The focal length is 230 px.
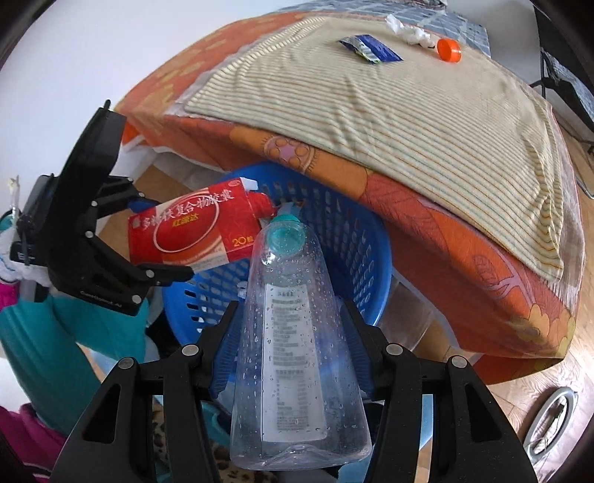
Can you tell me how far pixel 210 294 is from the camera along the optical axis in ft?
1.035

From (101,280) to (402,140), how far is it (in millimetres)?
270

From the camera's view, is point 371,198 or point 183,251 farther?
point 183,251

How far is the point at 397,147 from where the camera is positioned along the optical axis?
0.573ft

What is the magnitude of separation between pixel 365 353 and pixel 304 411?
3.2 centimetres

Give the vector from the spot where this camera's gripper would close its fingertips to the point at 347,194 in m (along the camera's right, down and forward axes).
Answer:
(0.044, -0.080, 0.050)

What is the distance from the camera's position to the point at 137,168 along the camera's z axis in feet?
2.412

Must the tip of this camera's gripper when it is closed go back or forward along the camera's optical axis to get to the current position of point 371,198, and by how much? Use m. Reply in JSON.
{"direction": "forward", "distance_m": 0.040}

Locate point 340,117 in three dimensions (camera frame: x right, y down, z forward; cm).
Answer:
(4.8, -12.8, 19.7)

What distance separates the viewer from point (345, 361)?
85mm

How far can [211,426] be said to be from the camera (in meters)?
0.343

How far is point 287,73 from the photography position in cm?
24.3

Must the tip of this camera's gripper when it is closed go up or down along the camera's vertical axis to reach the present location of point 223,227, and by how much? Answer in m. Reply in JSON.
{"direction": "up", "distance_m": 0.054}

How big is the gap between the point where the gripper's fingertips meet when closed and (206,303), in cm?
20.8

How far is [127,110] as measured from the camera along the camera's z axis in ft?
1.383

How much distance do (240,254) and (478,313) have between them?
0.251 meters

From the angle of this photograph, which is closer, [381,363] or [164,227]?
[381,363]

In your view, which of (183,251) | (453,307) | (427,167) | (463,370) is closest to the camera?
(463,370)

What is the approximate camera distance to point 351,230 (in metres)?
0.288

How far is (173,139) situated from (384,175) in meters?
0.438

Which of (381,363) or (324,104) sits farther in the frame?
(324,104)

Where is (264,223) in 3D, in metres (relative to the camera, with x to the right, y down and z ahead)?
(-0.026, -0.022, 0.211)

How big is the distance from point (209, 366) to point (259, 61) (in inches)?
15.55

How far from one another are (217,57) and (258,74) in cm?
24.9

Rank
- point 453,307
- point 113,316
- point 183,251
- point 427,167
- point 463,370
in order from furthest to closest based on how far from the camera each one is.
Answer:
1. point 113,316
2. point 453,307
3. point 183,251
4. point 427,167
5. point 463,370

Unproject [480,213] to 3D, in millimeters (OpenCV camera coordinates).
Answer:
(158, -28, 142)

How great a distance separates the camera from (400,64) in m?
0.220
